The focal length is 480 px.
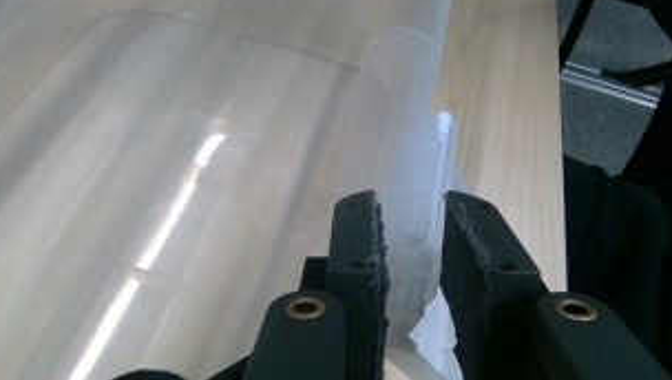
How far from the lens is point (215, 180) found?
0.768 ft

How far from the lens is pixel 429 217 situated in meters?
0.10

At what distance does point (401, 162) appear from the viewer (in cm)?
10.8

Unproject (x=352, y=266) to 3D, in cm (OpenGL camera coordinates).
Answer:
(0.3, -1.2, -7.7)

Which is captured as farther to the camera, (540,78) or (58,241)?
(540,78)

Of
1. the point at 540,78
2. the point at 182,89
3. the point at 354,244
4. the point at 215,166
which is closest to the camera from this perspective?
the point at 354,244

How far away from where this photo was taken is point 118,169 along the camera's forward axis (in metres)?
0.23

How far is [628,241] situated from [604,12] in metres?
1.55

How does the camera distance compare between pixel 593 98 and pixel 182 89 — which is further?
pixel 593 98

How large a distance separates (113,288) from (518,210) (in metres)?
0.19

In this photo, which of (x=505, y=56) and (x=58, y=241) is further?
(x=505, y=56)

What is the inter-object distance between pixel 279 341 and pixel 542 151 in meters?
0.25

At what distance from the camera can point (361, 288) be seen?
75mm

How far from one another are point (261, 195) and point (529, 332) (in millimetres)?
175

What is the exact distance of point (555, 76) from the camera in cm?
31.2

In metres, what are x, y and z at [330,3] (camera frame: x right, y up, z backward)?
(-0.003, 0.124, -0.322)

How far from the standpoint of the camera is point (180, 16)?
0.30m

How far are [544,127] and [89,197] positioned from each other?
0.813 ft

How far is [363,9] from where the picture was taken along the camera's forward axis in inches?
12.72

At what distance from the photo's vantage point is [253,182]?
0.23 meters

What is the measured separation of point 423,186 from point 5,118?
0.23 m

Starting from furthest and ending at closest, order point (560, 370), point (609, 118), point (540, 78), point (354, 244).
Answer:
1. point (609, 118)
2. point (540, 78)
3. point (354, 244)
4. point (560, 370)

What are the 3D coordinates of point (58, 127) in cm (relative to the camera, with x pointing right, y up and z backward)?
(-13.3, 3.0, -24.0)
